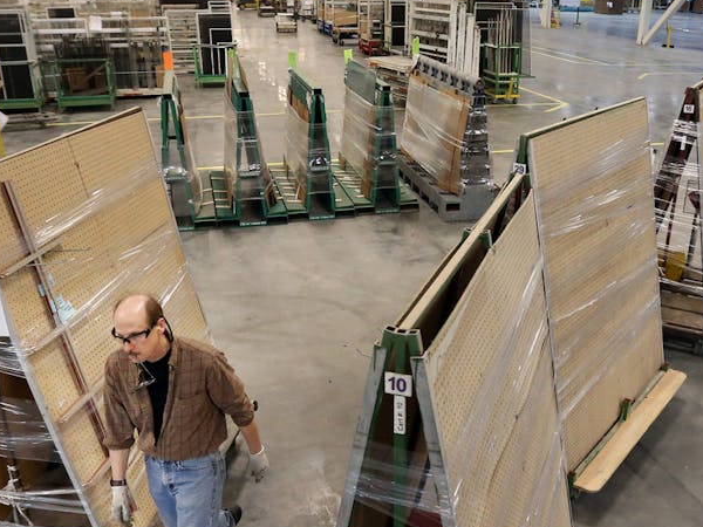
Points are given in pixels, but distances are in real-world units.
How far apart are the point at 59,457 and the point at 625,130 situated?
4009mm

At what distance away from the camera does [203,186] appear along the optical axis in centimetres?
1044

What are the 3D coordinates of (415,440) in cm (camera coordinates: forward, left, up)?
(216, -20, -54)

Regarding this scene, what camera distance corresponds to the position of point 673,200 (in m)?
5.77

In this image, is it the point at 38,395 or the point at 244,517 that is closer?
the point at 38,395

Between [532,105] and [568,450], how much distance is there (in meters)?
13.4

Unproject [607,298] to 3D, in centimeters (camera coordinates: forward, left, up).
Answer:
(447, -162, -23)

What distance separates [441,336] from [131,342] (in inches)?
51.0

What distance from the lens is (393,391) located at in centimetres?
197

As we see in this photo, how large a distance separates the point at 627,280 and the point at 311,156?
5.47 meters

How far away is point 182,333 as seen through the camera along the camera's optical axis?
4.80m

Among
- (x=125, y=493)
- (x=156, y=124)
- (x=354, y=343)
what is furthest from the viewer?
(x=156, y=124)

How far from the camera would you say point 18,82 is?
15.8m

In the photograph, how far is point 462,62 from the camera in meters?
16.8

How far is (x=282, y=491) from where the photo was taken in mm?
4341

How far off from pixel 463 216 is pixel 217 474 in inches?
260

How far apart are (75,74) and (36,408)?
14.1 m

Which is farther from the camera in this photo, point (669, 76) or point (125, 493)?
point (669, 76)

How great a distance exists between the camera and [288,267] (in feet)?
25.5

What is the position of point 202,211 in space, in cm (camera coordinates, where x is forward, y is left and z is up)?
(938, 182, 62)

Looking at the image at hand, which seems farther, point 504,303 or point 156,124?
point 156,124

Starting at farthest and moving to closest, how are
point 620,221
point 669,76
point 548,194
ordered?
point 669,76, point 620,221, point 548,194

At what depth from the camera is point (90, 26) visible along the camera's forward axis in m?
16.0
